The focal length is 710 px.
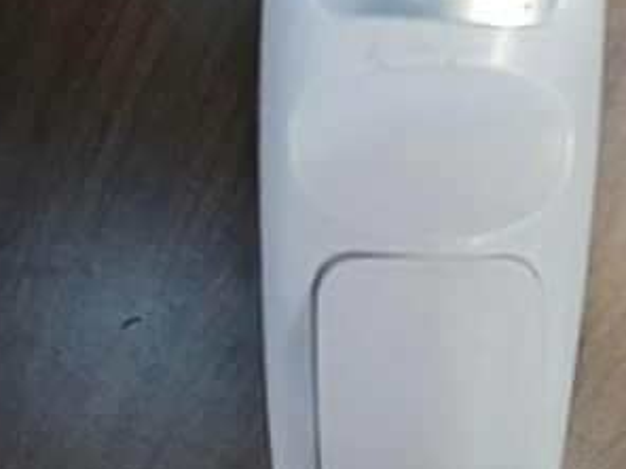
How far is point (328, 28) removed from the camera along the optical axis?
7.8 centimetres

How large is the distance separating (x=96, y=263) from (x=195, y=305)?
1.8 cm

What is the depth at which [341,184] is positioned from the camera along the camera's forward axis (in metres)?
0.08

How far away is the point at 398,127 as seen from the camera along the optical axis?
7.9 cm

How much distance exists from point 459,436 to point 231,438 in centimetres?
5.1

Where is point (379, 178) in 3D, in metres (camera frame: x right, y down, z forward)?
(0.008, -0.006, 0.081)

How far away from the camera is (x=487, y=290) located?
81 millimetres

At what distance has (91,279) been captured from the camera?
114 mm

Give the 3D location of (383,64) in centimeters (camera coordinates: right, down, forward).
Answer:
(0.8, -1.9, 7.7)

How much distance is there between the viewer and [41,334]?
0.389 feet

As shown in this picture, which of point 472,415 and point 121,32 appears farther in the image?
point 121,32

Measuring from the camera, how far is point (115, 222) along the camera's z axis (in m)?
0.11

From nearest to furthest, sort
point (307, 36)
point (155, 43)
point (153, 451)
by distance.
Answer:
1. point (307, 36)
2. point (155, 43)
3. point (153, 451)

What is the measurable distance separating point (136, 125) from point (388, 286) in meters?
0.05

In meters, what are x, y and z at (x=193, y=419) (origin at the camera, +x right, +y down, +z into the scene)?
(-0.021, 0.032, 0.120)

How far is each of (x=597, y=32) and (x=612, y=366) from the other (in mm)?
57

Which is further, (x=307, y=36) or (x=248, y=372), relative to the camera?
(x=248, y=372)

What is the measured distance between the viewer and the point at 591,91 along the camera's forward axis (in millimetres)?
81

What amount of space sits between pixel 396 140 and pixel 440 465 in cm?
3.9

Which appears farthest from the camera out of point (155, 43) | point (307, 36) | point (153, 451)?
point (153, 451)

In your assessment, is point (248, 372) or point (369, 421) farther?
point (248, 372)

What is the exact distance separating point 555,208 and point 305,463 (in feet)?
0.16

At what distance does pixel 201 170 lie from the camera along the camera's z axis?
4.18 inches
